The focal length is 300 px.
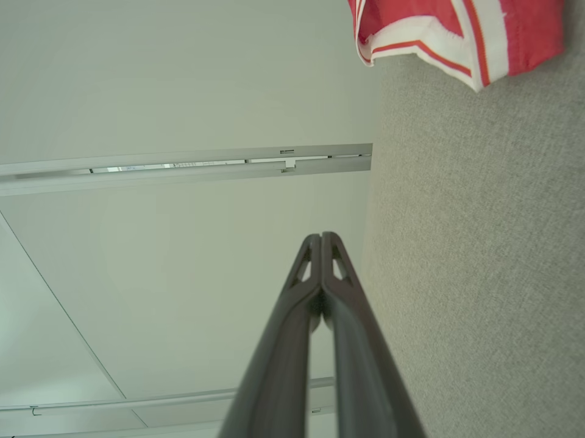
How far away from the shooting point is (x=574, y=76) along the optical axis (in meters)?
0.116

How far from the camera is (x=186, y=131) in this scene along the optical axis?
726 millimetres

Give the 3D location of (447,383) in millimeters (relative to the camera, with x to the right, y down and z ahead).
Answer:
(122, 130, 227)

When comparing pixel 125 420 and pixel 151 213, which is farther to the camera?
pixel 125 420

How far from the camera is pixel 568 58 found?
0.119 metres

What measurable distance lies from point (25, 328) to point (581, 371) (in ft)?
4.414

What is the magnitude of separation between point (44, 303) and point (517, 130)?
121.5cm

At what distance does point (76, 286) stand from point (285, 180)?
70.0cm

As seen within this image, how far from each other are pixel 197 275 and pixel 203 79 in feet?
1.773

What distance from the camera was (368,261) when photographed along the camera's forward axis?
44.3 centimetres

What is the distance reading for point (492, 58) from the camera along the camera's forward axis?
0.430 feet

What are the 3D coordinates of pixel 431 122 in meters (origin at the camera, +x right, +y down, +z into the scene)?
(0.112, -0.078, 0.236)

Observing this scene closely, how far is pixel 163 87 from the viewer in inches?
26.65

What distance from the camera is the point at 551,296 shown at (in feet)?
0.443

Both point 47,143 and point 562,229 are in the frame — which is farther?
point 47,143

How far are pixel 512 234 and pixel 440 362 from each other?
0.442ft

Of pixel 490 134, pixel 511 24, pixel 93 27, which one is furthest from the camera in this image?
pixel 93 27

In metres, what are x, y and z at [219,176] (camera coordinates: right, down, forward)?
(-0.183, -0.106, 0.775)

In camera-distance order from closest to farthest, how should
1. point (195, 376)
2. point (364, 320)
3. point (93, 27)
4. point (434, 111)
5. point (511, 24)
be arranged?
point (364, 320), point (511, 24), point (434, 111), point (93, 27), point (195, 376)

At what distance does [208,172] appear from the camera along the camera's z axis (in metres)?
0.767

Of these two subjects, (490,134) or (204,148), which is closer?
(490,134)

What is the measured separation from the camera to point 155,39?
0.627 metres

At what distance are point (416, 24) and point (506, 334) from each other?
0.654 feet
